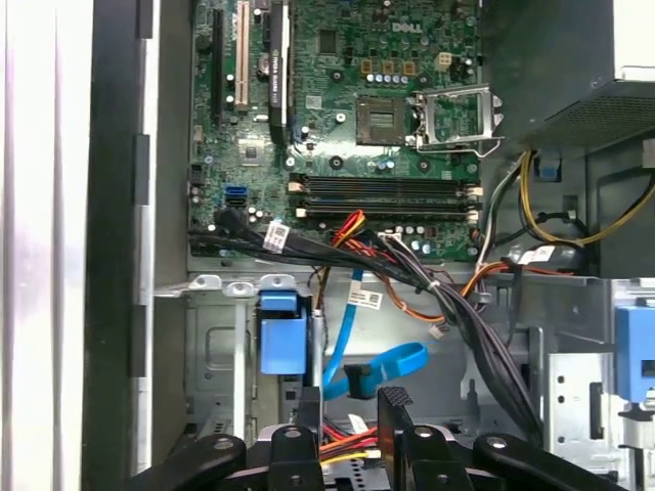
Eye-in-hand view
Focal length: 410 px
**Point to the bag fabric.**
Not found

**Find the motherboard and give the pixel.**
(338, 113)

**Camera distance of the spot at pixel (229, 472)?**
About 9.9 cm

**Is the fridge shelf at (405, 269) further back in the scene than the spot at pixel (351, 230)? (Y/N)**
No fridge shelf visible

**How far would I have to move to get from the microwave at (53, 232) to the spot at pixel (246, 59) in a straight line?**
Not in this picture

